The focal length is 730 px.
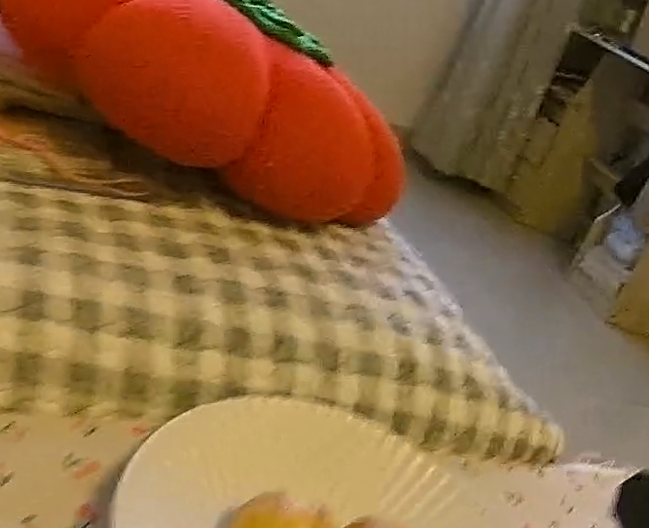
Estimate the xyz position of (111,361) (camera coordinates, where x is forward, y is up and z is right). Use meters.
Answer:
(0.380, -0.053, -0.115)

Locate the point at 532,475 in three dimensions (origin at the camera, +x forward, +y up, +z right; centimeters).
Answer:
(51.9, -14.9, 16.3)

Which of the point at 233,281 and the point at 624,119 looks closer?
the point at 233,281

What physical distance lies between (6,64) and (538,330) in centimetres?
152.9

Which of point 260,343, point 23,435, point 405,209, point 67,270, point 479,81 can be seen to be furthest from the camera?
point 479,81

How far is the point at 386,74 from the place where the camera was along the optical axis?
2.500m

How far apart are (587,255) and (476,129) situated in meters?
0.566

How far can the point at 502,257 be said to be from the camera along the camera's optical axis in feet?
7.012

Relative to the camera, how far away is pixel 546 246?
2.419m

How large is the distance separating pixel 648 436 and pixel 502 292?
0.551 metres

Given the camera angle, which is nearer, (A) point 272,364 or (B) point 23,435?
(B) point 23,435

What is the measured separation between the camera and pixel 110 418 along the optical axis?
37.9 cm

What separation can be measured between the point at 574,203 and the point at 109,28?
2332 mm

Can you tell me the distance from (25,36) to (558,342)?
5.173ft

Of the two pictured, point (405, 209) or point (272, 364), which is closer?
point (272, 364)

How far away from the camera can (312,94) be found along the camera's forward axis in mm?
515

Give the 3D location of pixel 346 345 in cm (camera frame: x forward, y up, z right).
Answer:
(46.1, -5.1, 1.4)

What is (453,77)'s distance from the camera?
2422 millimetres

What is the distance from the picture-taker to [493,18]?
2287 mm

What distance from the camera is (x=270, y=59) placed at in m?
0.507

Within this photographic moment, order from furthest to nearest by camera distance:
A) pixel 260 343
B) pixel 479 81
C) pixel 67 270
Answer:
pixel 479 81 > pixel 260 343 > pixel 67 270

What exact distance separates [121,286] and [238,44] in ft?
0.634

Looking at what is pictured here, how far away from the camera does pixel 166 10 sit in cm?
45.8
